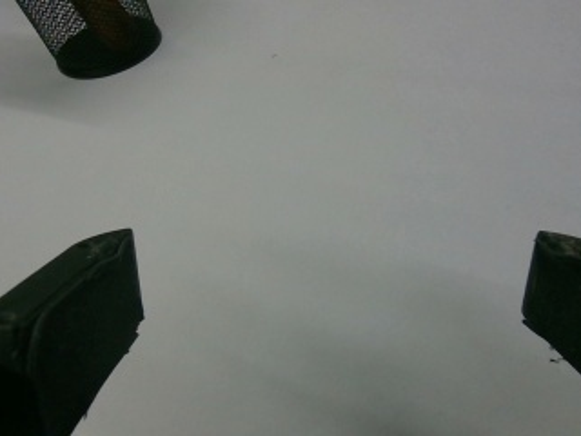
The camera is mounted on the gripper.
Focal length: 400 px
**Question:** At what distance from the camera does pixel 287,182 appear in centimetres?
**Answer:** I'd say 19.6 cm.

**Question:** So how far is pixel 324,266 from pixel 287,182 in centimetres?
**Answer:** My estimate is 5.2 cm.

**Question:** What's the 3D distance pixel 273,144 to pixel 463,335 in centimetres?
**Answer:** ~13.2 cm

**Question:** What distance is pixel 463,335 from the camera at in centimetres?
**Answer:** 13.8 cm or so.

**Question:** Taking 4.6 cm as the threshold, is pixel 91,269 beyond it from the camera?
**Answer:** Yes

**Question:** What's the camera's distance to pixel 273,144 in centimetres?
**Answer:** Its depth is about 21.5 cm.

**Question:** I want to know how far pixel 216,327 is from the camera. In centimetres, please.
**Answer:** Depth: 15.3 cm.

